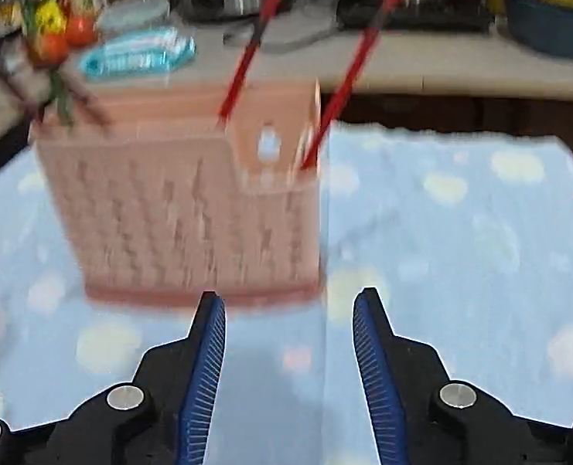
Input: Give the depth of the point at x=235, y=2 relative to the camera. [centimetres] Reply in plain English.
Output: From the viewpoint of this photo, the point at x=235, y=2 is 85.2 cm away.
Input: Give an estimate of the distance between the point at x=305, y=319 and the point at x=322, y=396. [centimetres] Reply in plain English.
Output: The straight-line distance between the point at x=305, y=319 and the point at x=322, y=396 is 6.5 cm.
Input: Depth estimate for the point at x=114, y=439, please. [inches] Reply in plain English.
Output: The depth of the point at x=114, y=439 is 2.7 in.
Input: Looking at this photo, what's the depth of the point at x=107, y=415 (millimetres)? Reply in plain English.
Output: From where the picture was taken, the point at x=107, y=415 is about 72 mm away.
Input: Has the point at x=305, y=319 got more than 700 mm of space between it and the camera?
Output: no
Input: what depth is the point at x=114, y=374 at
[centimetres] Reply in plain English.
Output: The point at x=114, y=374 has a depth from the camera of 29.9 cm.
